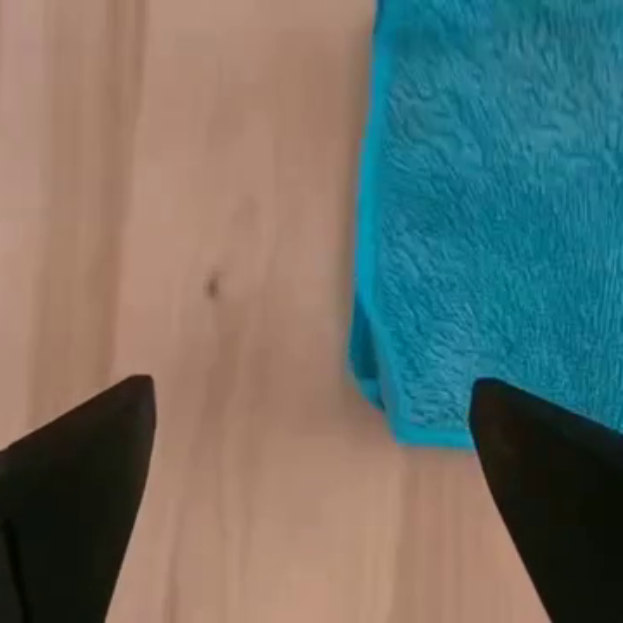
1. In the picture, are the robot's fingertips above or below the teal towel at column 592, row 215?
Below.
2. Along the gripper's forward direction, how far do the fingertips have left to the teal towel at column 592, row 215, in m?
0.082 m.
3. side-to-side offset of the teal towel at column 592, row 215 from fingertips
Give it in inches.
3.6 in right.
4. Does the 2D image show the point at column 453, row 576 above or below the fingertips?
Below.
